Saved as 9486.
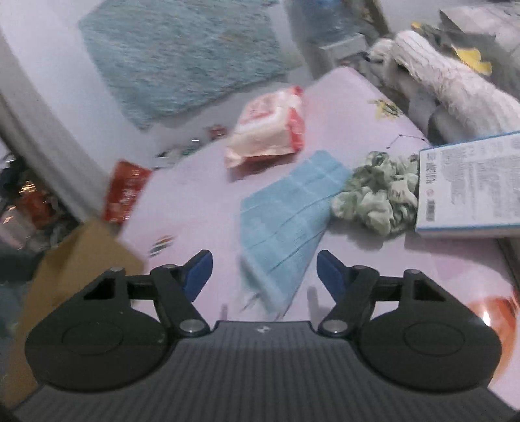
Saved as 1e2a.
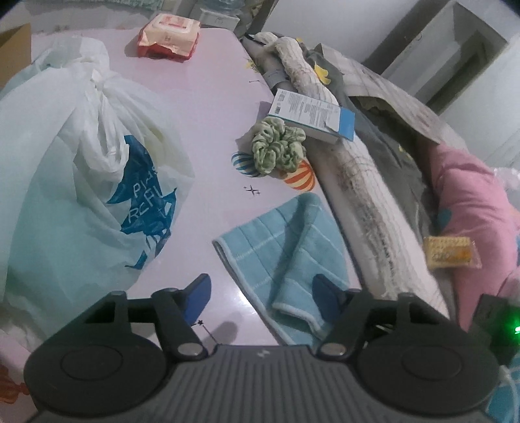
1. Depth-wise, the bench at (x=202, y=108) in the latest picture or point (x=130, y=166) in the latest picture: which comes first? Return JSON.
{"result": "point (x=130, y=166) in the latest picture"}
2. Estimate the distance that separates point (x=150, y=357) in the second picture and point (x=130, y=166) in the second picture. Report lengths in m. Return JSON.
{"result_m": 0.12}
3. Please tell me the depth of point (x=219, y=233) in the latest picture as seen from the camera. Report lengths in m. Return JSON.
{"result_m": 0.24}
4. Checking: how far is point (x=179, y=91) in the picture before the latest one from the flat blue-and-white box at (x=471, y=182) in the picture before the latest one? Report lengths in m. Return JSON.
{"result_m": 1.83}
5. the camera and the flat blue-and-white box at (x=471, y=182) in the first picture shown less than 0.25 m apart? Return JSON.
{"result": true}
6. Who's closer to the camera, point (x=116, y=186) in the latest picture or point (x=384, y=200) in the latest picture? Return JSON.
{"result": "point (x=116, y=186) in the latest picture"}
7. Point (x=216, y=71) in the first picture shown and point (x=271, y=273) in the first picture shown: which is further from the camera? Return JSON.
{"result": "point (x=216, y=71) in the first picture shown"}
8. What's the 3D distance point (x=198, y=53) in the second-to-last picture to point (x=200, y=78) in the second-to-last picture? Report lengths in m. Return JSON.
{"result_m": 0.19}
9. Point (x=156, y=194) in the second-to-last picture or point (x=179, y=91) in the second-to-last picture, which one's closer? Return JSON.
{"result": "point (x=156, y=194) in the second-to-last picture"}
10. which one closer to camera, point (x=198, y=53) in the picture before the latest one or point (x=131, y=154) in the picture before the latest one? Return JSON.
{"result": "point (x=198, y=53) in the picture before the latest one"}
